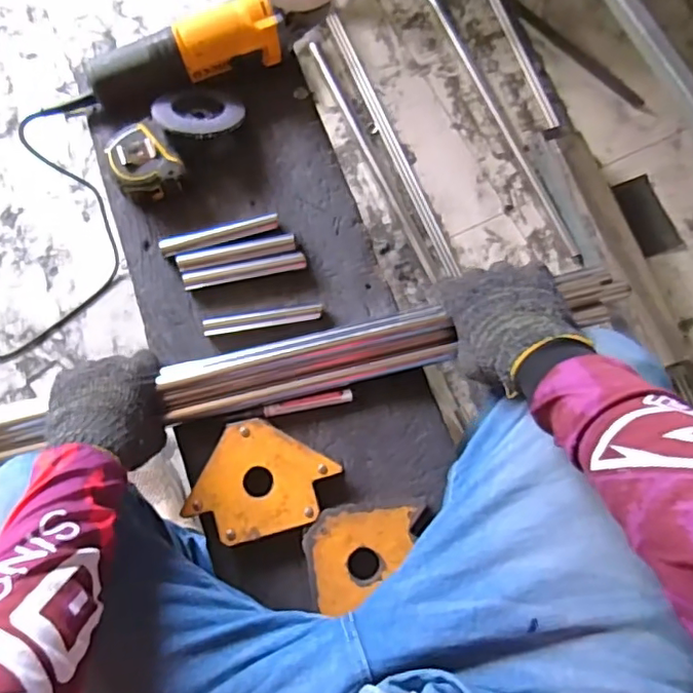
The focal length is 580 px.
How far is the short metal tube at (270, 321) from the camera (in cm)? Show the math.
Edges: (203, 328), (324, 310)
Real span ≈ 12.2 cm
Span in the image = √((324 - 203)² + (328 - 310)²) = 122 px
Distance from the camera = focal length · real span / span in the image = 580 · 12.2 / 122 = 58.0 cm
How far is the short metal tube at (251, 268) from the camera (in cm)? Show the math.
Edges: (183, 282), (306, 259)
Real span ≈ 12.9 cm
Span in the image = √((306 - 183)² + (282 - 259)²) = 125 px
Distance from the camera = focal length · real span / span in the image = 580 · 12.9 / 125 = 59.9 cm
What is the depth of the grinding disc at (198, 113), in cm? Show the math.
Edges: (150, 113), (246, 113)
Real span ≈ 10.1 cm
Span in the image = 246 - 150 = 96 px
Distance from the camera = focal length · real span / span in the image = 580 · 10.1 / 96 = 61.0 cm
